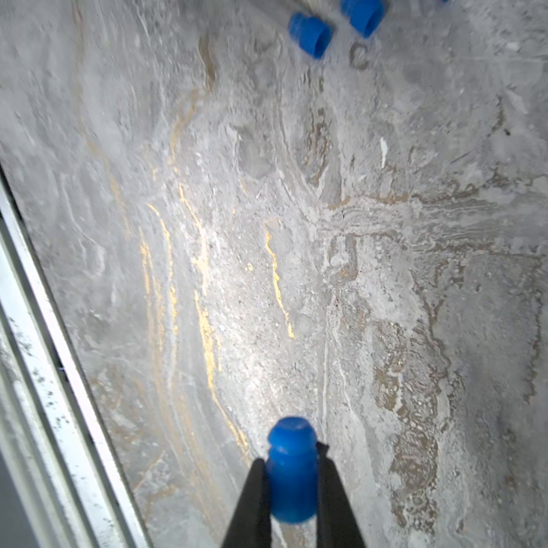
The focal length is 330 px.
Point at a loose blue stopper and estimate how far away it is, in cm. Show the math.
Position in the image: (291, 476)
Endpoints: (266, 470), (318, 470)
Span in pixels = 318 - 266 = 52 px
Actual span ≈ 1.3 cm
Distance from the camera = focal length × actual span / span in pixels = 330 × 1.3 / 52 = 8.2 cm
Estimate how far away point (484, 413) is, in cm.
18.9
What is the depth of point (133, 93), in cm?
21.2
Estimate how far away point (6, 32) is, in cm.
22.5
